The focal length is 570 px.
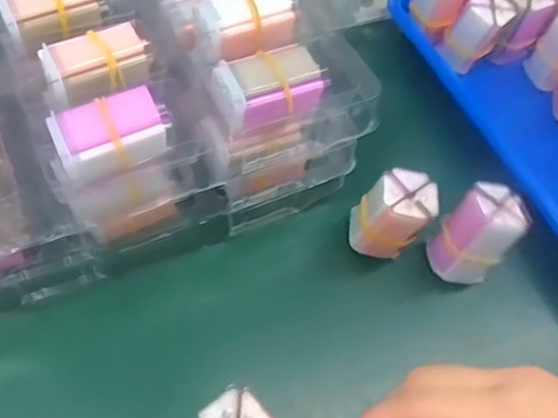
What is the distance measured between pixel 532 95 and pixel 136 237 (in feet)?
1.110

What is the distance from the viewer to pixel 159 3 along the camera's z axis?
15.40 inches

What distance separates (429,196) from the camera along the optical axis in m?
0.349

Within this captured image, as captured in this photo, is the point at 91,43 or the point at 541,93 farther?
the point at 541,93

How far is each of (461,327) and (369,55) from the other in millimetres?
235

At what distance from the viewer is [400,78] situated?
1.634ft

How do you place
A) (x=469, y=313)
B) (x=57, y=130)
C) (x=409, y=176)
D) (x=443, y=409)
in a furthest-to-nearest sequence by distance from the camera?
(x=469, y=313) > (x=409, y=176) > (x=57, y=130) > (x=443, y=409)

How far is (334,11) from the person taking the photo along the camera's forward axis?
431 mm

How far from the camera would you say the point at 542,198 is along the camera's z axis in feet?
1.325

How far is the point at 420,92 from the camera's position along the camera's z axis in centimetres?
50.0

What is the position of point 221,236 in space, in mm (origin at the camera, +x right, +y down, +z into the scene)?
(-39, 18, 378)

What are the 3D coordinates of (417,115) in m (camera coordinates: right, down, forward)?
(0.116, -0.080, 0.499)

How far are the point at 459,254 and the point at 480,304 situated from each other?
60 millimetres

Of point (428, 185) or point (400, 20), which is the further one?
point (400, 20)

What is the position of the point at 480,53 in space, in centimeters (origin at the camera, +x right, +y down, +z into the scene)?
(15.4, -12.1, 46.2)

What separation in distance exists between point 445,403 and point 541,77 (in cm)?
33.8

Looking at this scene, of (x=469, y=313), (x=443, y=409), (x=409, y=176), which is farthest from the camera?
(x=469, y=313)

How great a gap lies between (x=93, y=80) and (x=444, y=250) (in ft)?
0.776

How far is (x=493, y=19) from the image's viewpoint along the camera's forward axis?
1.440 feet

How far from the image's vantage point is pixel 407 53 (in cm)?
49.7

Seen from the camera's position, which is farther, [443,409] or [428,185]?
[428,185]

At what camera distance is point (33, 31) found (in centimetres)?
31.9

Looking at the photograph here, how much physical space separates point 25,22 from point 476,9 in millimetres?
317
